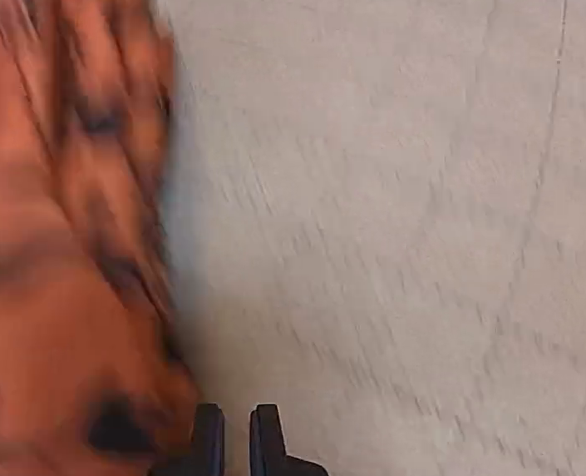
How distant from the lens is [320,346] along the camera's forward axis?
5.65 inches

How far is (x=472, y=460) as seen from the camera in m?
0.123

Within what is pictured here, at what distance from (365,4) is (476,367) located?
0.159 metres

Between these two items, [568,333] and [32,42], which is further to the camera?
[32,42]

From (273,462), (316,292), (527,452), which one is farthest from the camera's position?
(316,292)

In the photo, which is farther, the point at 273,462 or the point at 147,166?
the point at 147,166

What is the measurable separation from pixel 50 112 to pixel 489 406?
6.44 inches

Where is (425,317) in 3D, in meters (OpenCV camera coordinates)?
(0.038, 0.022, 0.143)

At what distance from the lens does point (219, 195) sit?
0.174 metres

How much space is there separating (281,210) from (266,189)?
10 millimetres

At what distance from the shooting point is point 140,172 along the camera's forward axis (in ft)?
0.529

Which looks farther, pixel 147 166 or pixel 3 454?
pixel 147 166

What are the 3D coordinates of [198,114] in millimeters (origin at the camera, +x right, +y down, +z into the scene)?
(-36, -49, 196)

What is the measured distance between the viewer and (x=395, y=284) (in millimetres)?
149

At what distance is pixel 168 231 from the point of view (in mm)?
169

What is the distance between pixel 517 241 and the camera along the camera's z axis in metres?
0.149

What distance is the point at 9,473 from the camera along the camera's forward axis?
101mm

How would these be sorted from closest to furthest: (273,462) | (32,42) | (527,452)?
(273,462), (527,452), (32,42)

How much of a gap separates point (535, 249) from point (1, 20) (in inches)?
9.04

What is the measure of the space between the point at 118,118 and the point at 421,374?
0.124m

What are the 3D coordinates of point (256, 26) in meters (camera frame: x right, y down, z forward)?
(-0.014, -0.095, 0.216)

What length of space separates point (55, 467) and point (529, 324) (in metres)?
0.134

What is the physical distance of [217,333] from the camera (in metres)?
0.150
